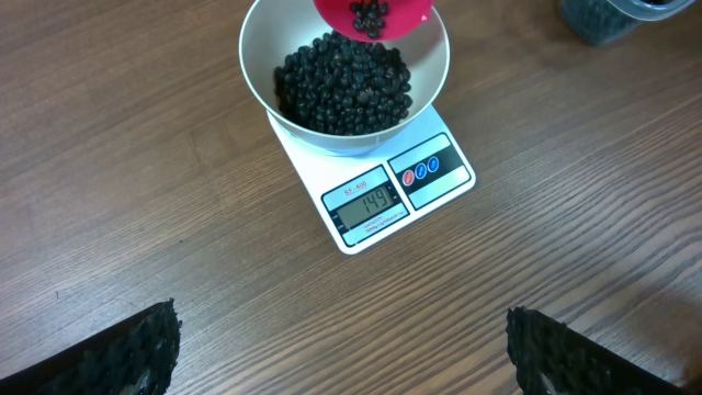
Q1. Tell me how far into the scene the point at (606, 298) sits, measured from the camera. Measure in metres.
A1. 0.338 m

Q2. Can you tell how far the point at (406, 329) is from the camera, in metres?
A2. 0.321 m

Q3. what depth is the point at (569, 187) at
Measure in metres.
A3. 0.368 m

Q4. how far away is the point at (626, 185) from the camera in this shot
Measure in metres.
A4. 0.372 m

Q5. Quick one: depth of the point at (566, 187), in metres?
A5. 0.368 m

Q6. How far apart are the point at (406, 329) and the point at (569, 187) in real space, point to point, in metres?
A6. 0.225 m

